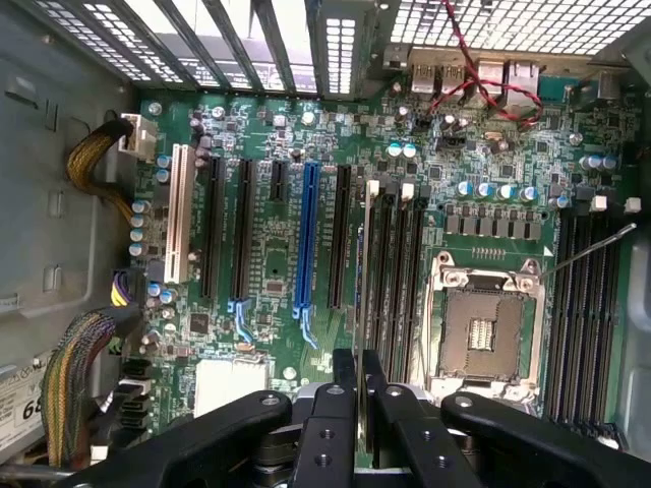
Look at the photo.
Question: Camera-to-point (75, 96) range? Report lengths in centimeters. Answer in a sentence.
Answer: The depth is 21.0cm.

Question: Roughly how far is point (492, 291) from point (601, 198) in the actual scene? Report lengths in centimeters. Tell me briefly.
Answer: Approximately 8.3cm.

Question: Report the depth value at point (138, 254). Report lengths in centimeters. Tell me briefly.
Answer: Roughly 25.4cm from the viewpoint.

Question: What distance is point (405, 336) from the camera at? Report lengths in centimeters. Tell me briefly.
Answer: Depth: 25.5cm.

Question: Say the depth of point (601, 198). Report lengths in centimeters. Tell me briefly.
Answer: Looks like 23.5cm.

Question: How far does the camera sit from point (323, 369)? Report lengths in centimeters. Tell me briefly.
Answer: About 26.1cm from the camera.

Question: What depth does the camera see point (492, 291) at? Report lengths in centimeters. Tell me briefly.
Answer: Close to 25.4cm.

Question: distance from camera to point (206, 395)? Report lengths in centimeters. Answer in a sentence.
Answer: The camera is 25.6cm from point (206, 395).

